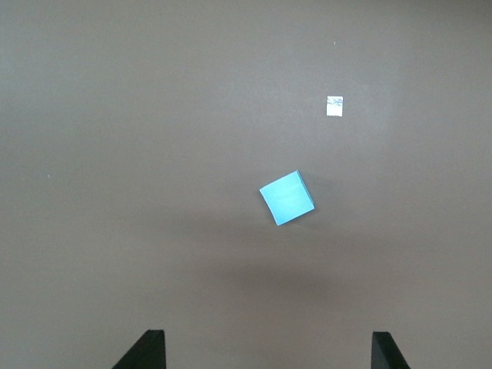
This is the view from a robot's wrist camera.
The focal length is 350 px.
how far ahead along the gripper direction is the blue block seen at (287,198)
354 mm

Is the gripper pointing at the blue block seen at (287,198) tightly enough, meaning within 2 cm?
No

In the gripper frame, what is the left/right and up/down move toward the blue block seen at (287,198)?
4 mm right; 43 mm up

